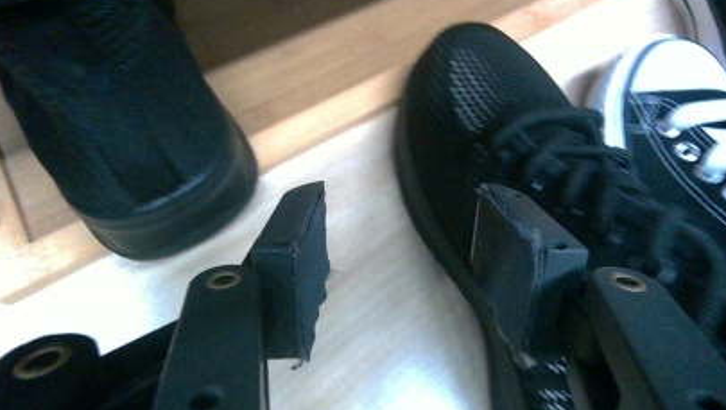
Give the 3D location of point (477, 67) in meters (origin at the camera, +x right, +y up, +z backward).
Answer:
(0.057, 0.068, -0.191)

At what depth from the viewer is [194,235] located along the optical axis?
175mm

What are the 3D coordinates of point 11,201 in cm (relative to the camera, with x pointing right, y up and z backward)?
(-18.1, 0.2, -20.0)

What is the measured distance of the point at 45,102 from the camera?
4.56 inches

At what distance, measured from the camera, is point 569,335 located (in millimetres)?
74

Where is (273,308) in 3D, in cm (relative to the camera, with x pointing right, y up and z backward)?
(-1.8, -2.1, -7.7)

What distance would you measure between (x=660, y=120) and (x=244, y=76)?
0.24 m

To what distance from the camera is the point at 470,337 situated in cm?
19.6

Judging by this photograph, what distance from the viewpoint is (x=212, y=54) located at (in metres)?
0.25

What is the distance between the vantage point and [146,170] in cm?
14.5

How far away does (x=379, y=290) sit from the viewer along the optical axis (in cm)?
20.3

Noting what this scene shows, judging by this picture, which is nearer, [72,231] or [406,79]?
[72,231]

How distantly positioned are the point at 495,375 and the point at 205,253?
6.25 inches

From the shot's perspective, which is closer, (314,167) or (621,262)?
(621,262)

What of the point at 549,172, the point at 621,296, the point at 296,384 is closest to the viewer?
the point at 621,296

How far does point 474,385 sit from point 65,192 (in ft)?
0.64

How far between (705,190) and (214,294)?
22.4 cm

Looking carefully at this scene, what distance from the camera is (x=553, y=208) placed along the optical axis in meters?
0.14

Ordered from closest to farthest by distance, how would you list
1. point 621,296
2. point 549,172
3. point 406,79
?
1. point 621,296
2. point 549,172
3. point 406,79

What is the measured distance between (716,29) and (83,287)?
41.7 centimetres

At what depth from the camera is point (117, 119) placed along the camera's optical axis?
12.9 cm

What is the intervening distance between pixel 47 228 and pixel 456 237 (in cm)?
20.5
